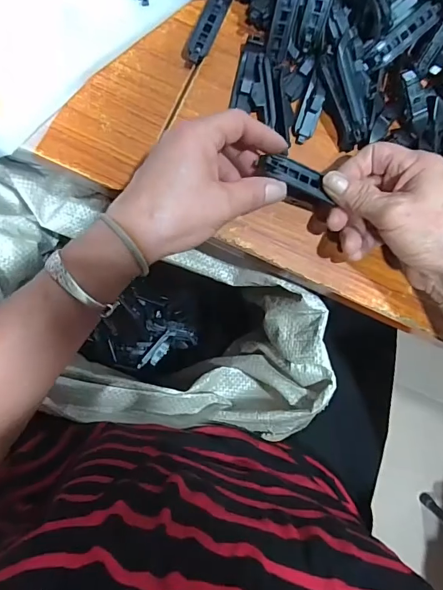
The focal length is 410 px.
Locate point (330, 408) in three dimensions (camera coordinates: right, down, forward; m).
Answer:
(0.114, 0.119, 0.439)

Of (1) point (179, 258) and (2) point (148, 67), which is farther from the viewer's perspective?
(1) point (179, 258)

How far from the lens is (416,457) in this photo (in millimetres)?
954

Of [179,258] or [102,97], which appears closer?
[102,97]

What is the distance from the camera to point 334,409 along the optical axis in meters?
0.439

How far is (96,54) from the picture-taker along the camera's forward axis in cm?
32.8

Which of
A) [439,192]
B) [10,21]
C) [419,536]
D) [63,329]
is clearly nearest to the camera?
[63,329]

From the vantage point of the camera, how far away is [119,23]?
330mm

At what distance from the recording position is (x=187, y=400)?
41.6cm

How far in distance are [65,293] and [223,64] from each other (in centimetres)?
24.4

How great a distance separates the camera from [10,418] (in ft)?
0.820

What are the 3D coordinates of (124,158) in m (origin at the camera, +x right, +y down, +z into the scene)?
(-0.079, -0.112, 0.329)

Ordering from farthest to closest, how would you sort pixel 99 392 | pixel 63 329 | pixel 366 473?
pixel 366 473 > pixel 99 392 > pixel 63 329

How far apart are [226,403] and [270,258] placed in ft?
0.557

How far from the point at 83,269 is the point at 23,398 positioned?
0.088 metres

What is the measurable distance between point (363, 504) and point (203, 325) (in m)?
0.334

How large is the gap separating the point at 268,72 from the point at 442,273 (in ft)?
0.679

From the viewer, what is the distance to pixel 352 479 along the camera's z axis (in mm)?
430

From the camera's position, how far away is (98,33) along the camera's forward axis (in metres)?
0.326

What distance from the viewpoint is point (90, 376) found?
0.394m

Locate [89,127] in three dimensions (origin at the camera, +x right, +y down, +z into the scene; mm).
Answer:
(-108, -137, 327)

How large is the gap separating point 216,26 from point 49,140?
167mm

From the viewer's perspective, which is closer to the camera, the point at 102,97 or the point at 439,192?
the point at 439,192
